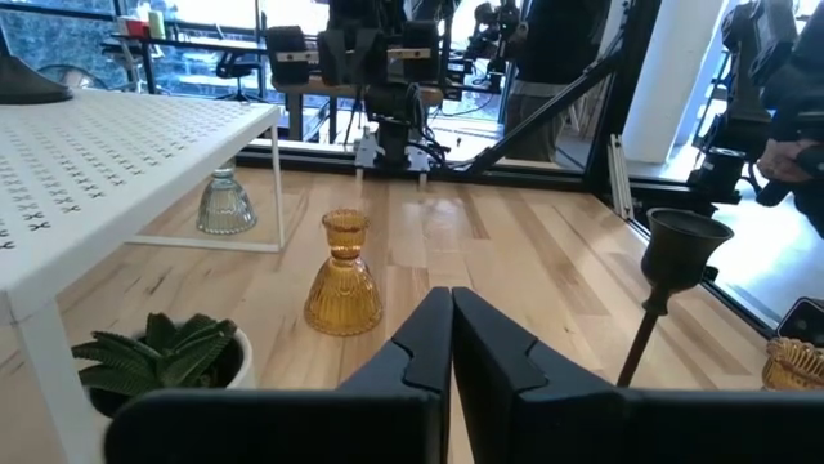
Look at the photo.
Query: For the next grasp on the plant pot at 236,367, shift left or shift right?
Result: Left!
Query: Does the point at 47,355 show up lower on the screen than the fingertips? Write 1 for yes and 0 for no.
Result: 1.
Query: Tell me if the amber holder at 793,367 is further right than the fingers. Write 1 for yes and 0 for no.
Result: 1
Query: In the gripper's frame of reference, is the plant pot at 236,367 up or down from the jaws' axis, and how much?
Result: About 85 millimetres down.
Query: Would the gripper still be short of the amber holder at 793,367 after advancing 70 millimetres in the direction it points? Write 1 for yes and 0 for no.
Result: 1
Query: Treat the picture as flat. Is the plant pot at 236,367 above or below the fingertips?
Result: The plant pot at 236,367 appears below the fingertips in the picture.
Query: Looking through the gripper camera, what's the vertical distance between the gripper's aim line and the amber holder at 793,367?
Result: It's 91 millimetres down.
